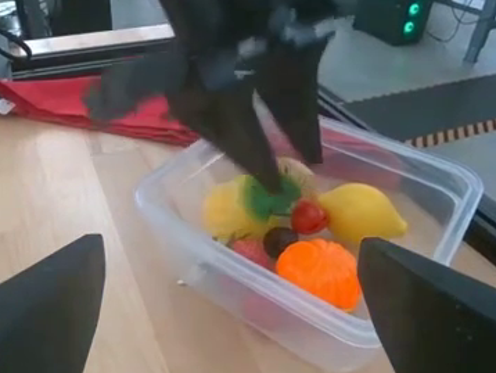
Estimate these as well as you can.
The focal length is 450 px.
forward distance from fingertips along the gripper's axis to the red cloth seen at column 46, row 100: 40 centimeters
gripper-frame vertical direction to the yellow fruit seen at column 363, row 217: down
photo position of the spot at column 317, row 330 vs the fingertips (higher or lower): lower
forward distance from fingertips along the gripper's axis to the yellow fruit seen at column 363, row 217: 19 centimeters
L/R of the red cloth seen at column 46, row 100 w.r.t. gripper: left
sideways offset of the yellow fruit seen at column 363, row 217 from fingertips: right: 11 centimeters
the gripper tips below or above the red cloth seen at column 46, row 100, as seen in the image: below
